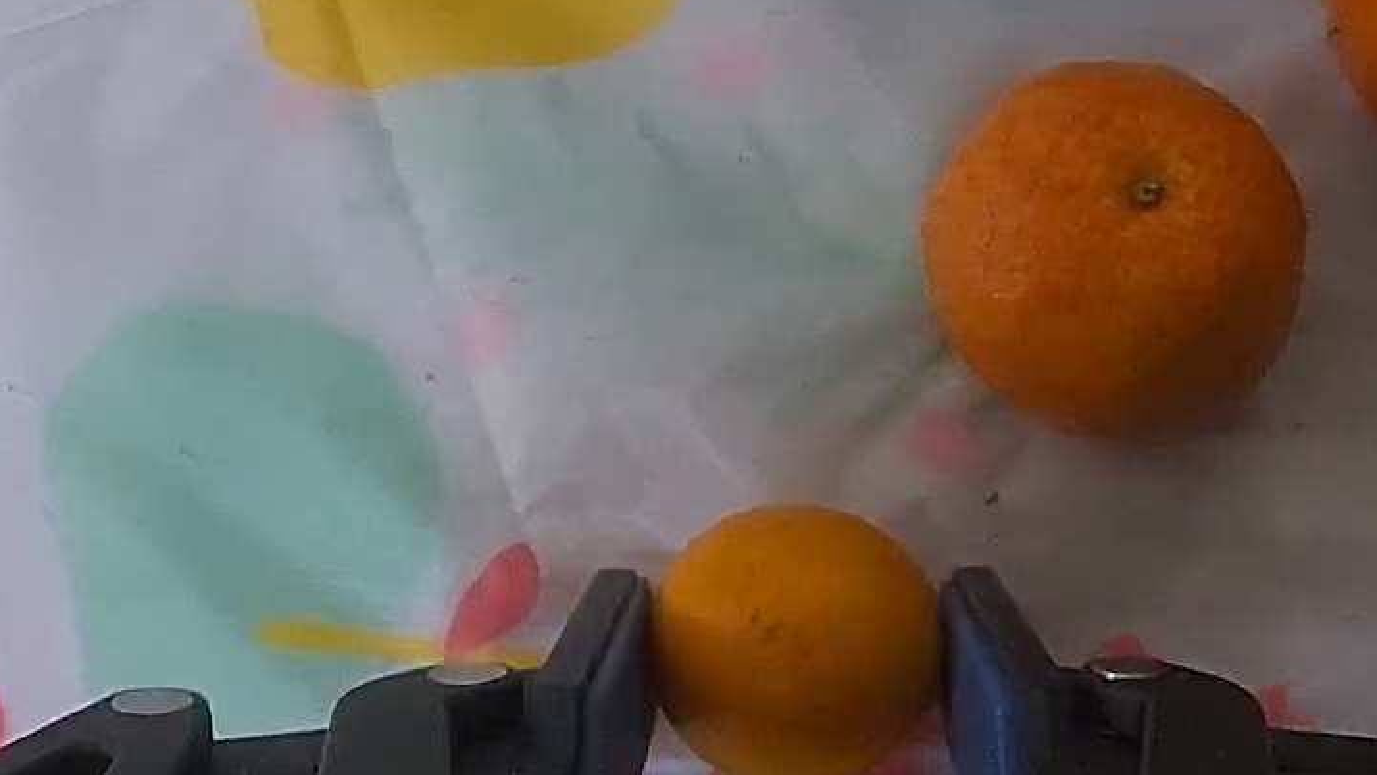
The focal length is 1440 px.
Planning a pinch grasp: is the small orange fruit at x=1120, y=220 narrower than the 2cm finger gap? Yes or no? No
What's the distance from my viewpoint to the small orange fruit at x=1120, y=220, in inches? Around 6.0in
